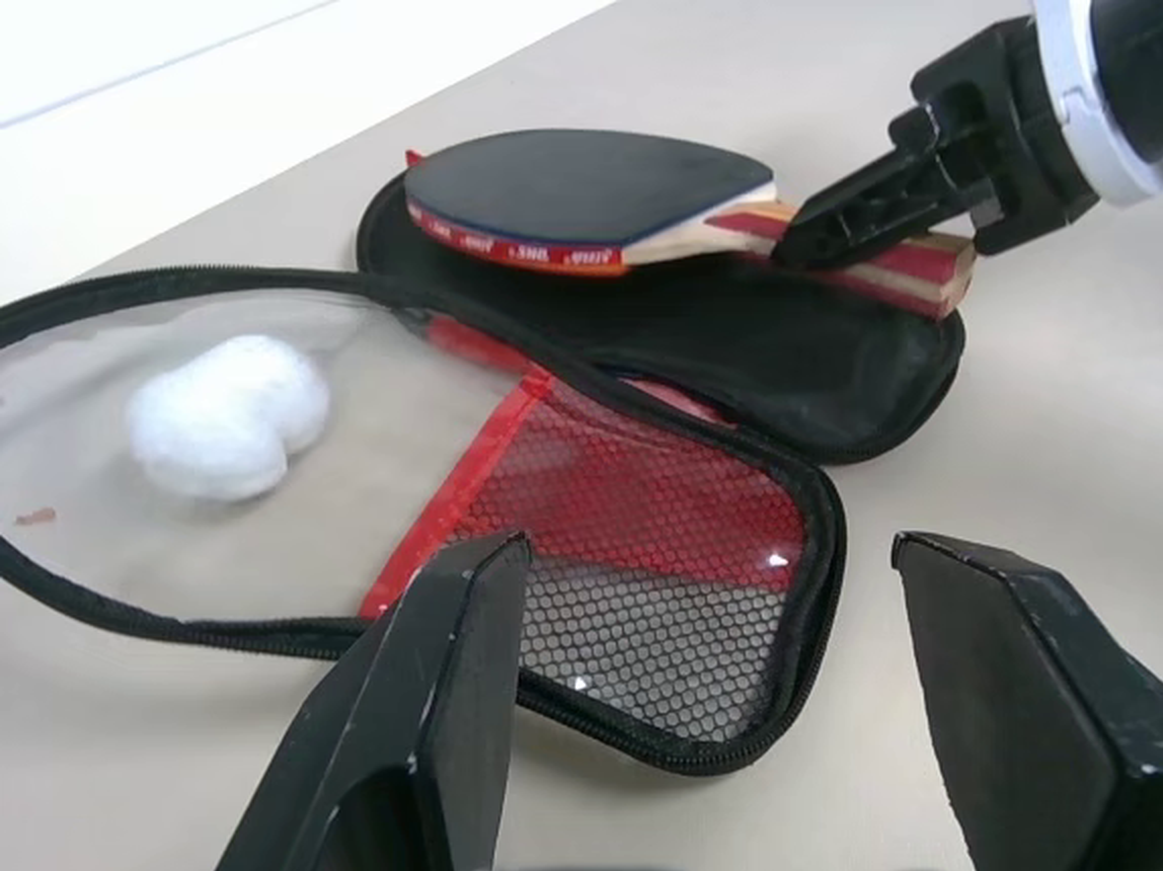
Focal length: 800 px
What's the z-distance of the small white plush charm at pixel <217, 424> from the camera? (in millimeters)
223 mm
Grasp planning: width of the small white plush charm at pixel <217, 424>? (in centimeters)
5.7 cm
